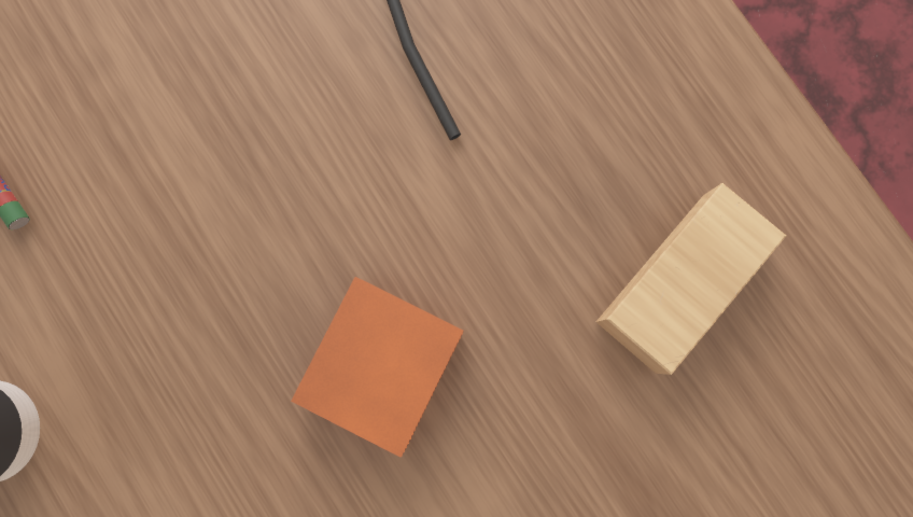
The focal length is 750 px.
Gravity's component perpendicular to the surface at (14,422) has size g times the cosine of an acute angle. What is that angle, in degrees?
90
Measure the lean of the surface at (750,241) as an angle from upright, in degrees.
90
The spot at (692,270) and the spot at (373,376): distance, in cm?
15.0
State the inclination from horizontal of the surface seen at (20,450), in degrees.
89
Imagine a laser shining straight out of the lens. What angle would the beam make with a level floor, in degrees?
83
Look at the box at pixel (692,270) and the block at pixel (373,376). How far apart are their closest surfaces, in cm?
6.4
